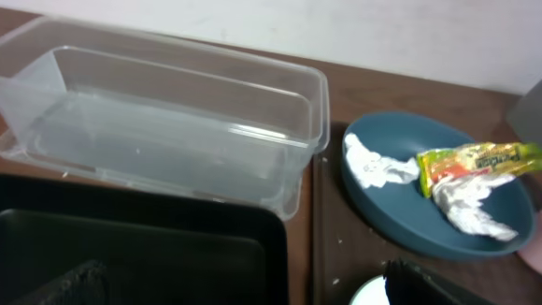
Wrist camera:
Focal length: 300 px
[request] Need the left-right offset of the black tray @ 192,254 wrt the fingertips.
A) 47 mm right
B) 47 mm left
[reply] B) 47 mm left
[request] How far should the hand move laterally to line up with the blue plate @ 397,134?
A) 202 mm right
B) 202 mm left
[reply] A) 202 mm right
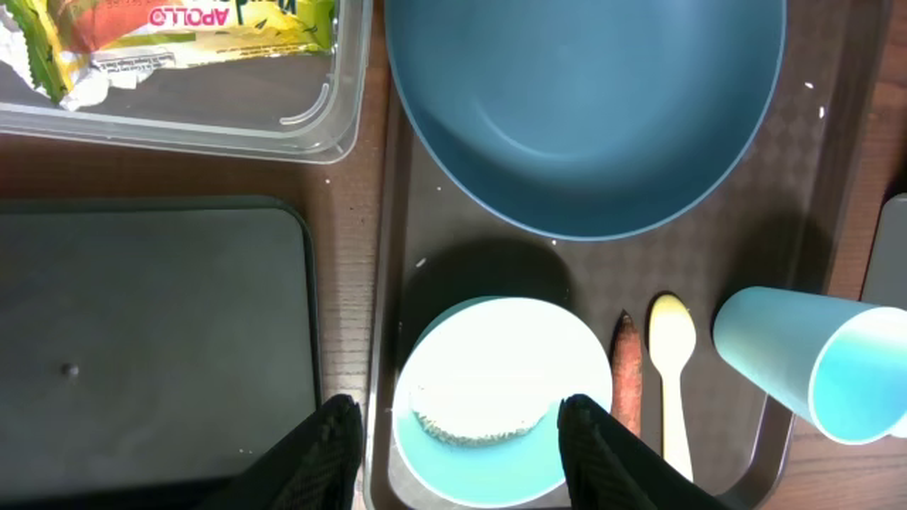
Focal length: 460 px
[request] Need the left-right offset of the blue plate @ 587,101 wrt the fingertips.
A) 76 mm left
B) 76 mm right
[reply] B) 76 mm right
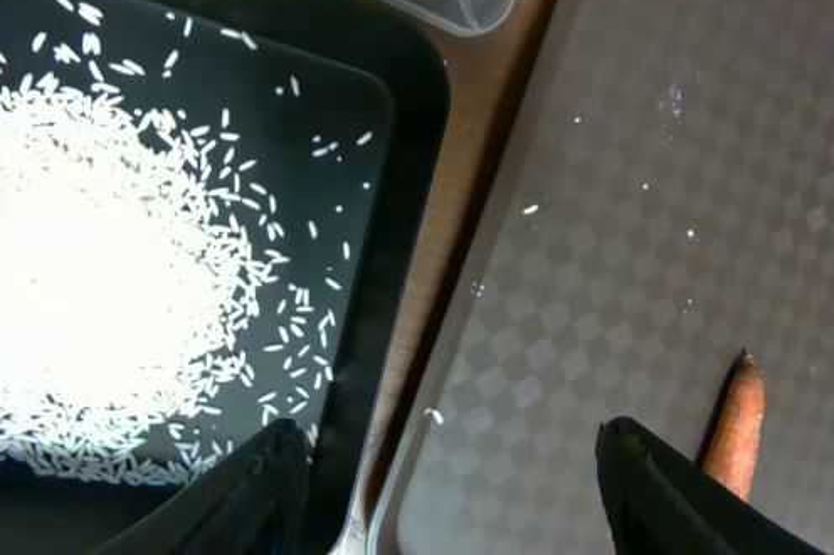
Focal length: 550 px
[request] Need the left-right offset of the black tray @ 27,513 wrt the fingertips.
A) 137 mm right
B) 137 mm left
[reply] B) 137 mm left
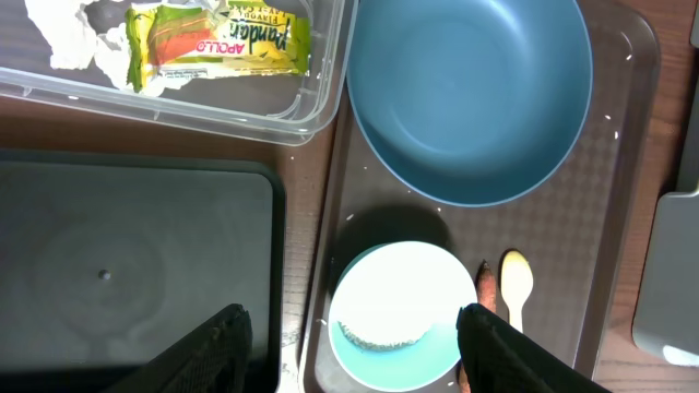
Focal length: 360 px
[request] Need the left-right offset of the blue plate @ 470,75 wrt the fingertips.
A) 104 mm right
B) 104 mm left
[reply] A) 104 mm right
